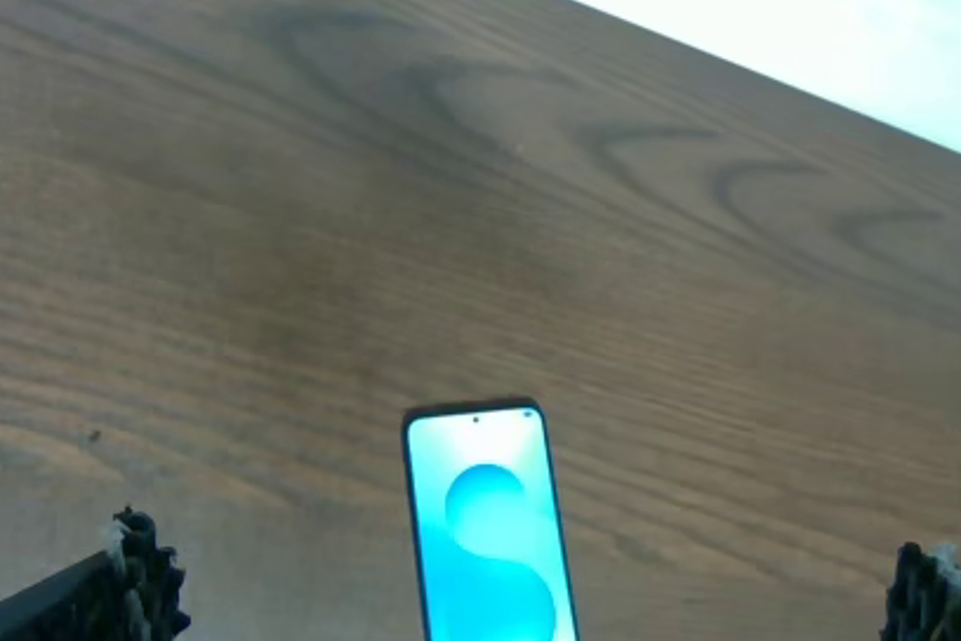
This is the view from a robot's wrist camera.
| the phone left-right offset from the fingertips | 2.2 cm left. |
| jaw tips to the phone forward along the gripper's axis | 22.0 cm. |
